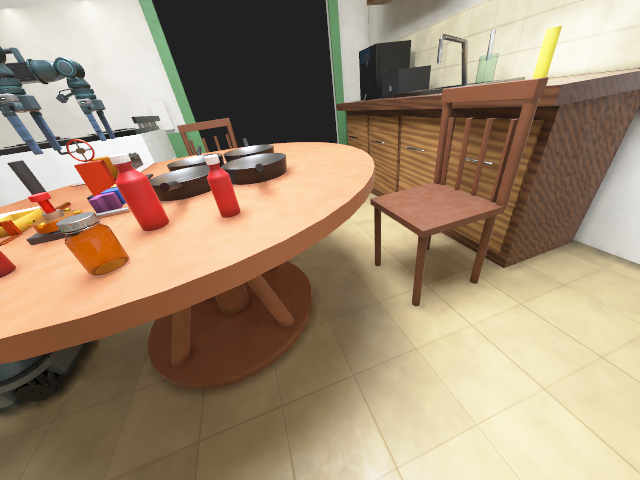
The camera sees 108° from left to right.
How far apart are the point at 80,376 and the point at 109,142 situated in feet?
5.699

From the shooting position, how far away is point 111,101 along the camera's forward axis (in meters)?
2.478

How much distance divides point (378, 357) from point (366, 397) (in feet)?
0.562

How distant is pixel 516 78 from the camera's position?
1418 millimetres

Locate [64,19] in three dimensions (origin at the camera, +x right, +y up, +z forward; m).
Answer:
(-2.326, 2.008, 2.136)

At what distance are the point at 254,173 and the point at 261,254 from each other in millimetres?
446

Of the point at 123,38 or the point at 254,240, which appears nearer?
the point at 254,240

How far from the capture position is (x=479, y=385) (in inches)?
34.15

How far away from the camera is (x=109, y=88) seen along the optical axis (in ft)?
7.971

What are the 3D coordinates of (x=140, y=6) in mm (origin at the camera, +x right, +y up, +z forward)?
(-1718, 2234, 2245)

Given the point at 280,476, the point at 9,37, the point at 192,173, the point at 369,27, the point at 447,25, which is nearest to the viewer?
the point at 280,476

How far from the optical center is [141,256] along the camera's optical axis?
17.89 inches

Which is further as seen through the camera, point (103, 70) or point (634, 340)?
point (103, 70)

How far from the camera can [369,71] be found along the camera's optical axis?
2244 millimetres

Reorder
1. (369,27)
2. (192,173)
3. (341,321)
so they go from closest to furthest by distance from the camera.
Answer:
(192,173), (341,321), (369,27)

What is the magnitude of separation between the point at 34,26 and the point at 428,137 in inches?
139.79

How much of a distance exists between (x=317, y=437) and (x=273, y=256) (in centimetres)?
73.9

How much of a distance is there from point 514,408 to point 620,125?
4.593 ft

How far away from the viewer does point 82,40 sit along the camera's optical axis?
2.226m

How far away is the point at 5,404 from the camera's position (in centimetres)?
96.8

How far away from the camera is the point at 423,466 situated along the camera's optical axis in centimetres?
70.3

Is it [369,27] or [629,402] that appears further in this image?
[369,27]

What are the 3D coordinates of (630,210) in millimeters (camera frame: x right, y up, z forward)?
(1609, 153, 1216)
